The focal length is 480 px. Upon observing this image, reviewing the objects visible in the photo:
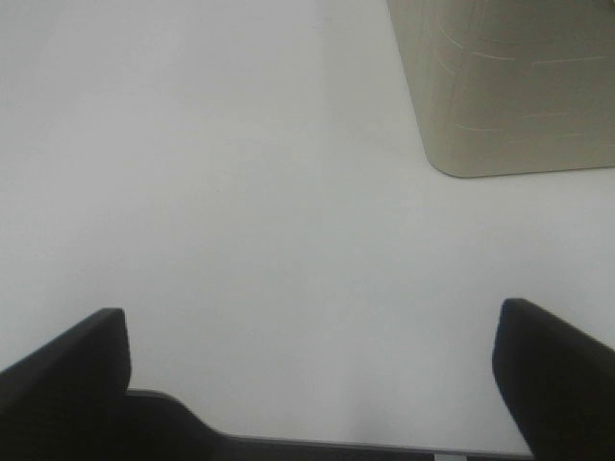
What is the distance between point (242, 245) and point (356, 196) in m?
0.10

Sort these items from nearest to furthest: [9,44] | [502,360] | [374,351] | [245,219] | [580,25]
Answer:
[502,360], [580,25], [374,351], [245,219], [9,44]

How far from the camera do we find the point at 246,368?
32.9 cm

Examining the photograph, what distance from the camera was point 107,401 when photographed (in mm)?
108

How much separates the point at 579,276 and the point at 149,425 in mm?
322

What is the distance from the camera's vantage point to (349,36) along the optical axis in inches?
21.17

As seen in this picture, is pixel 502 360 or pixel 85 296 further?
pixel 85 296

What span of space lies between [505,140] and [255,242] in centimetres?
21.2

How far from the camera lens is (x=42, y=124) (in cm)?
46.4

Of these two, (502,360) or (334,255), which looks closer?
(502,360)

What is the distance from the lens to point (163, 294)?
36.1 cm

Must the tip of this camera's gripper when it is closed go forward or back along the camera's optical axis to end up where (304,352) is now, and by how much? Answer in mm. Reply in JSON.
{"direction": "forward", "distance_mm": 214}

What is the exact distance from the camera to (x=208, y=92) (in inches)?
19.20

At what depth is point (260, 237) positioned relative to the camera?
1.275 feet

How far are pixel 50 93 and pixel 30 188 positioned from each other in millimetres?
121

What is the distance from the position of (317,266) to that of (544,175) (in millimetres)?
216

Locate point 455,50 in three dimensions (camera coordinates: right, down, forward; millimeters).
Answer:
(96, -106, 313)

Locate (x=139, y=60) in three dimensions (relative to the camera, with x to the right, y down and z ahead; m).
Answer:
(-0.179, -0.164, 0.517)

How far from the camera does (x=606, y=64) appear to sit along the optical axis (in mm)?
311

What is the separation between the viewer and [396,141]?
44.6 centimetres

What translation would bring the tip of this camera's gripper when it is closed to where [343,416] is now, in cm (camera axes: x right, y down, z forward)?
(2.3, 9.9, 19.0)

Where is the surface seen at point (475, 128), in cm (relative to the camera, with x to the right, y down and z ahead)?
(12.6, -6.5, 36.4)

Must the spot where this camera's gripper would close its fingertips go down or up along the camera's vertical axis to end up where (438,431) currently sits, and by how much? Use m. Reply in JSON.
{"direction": "down", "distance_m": 0.106}

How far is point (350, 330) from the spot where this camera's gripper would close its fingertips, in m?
0.23

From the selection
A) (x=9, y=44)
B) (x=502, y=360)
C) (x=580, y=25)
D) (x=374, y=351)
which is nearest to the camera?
(x=502, y=360)

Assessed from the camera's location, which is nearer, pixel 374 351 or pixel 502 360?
pixel 502 360

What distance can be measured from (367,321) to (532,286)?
12.7 cm
